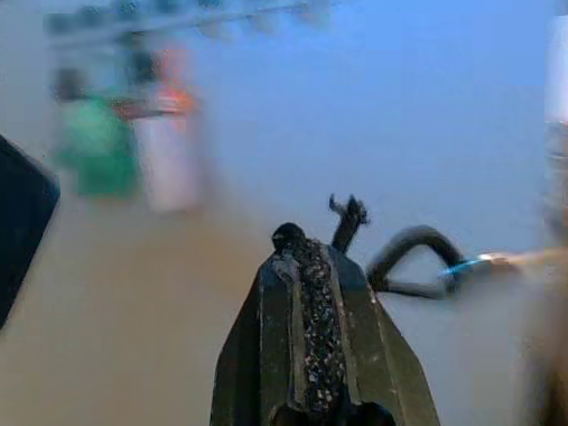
| point column 118, row 29 distance to camera | 34.3 centimetres |
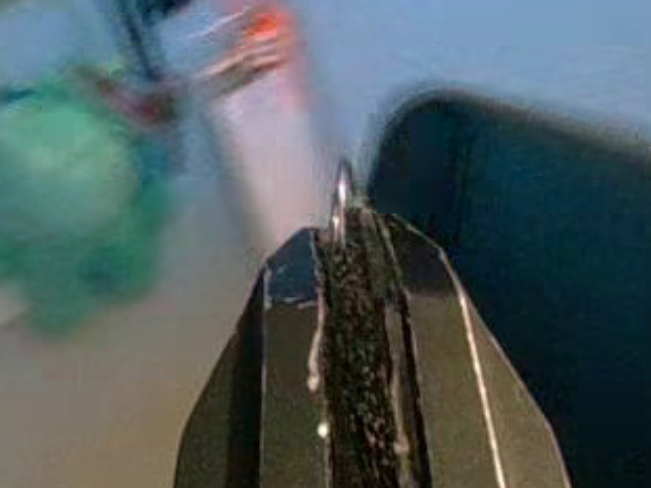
| point column 168, row 252 distance to camera | 34.5 centimetres |
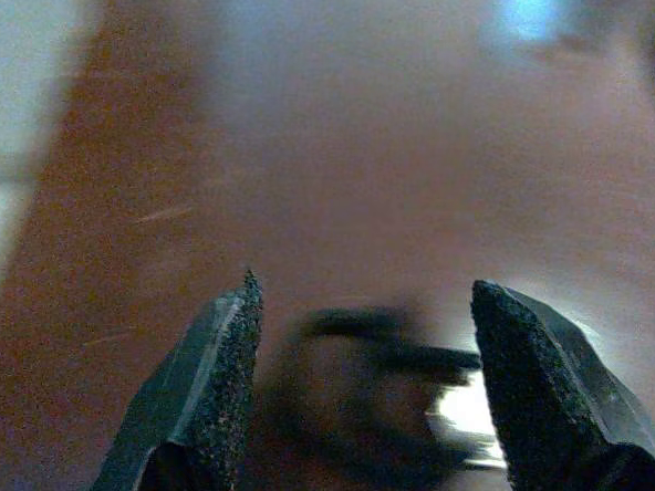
| point column 121, row 468 distance to camera | 6.5 centimetres |
